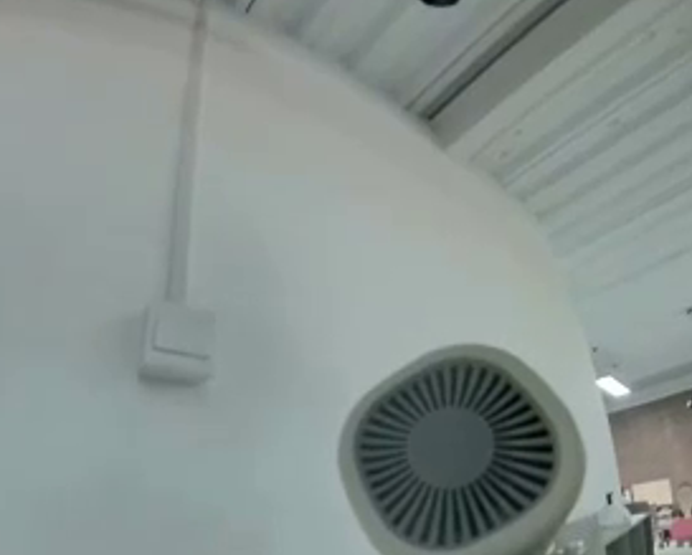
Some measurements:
From where the picture was taken, the spot at pixel x=272, y=138 is about 0.84 m away.
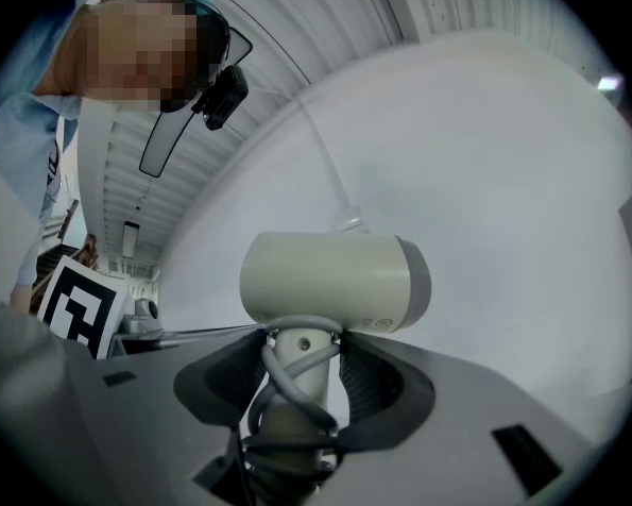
From where the picture was taken, the spot at pixel x=306, y=313 is about 0.08 m away.
